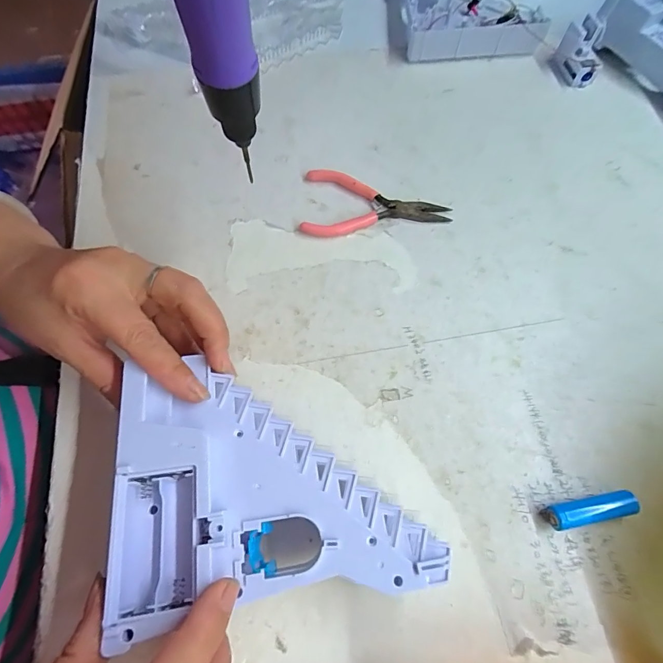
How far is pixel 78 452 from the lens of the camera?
0.256 meters

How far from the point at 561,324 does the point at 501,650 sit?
8.17 inches

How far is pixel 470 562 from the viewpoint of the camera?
0.760 ft

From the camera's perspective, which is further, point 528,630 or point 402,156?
point 402,156

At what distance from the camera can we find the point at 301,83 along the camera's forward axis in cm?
38.8

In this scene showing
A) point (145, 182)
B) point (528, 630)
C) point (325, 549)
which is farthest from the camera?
point (145, 182)

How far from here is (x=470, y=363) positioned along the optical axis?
279 mm

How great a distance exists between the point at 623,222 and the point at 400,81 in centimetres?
23.9

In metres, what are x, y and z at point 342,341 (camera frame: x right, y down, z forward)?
(0.008, 0.007, 0.283)

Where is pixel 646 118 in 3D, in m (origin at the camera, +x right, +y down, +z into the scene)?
(0.296, -0.200, 0.372)

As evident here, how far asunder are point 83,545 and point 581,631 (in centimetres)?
28.6

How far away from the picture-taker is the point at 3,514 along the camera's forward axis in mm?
262

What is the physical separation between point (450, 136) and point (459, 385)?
0.232 meters

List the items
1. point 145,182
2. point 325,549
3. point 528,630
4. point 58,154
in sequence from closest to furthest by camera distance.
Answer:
point 325,549
point 528,630
point 145,182
point 58,154

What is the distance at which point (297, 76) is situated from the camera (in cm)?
38.9

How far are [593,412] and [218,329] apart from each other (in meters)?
0.248

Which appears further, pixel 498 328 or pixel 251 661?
pixel 498 328

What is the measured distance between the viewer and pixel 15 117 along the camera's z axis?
0.914 meters

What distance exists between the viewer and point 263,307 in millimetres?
293

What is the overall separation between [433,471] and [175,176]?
311 mm

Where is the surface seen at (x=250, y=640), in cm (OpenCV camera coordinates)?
(-4.4, 16.7, 21.5)

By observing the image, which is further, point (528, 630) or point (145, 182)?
point (145, 182)

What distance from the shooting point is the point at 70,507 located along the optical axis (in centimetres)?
24.3
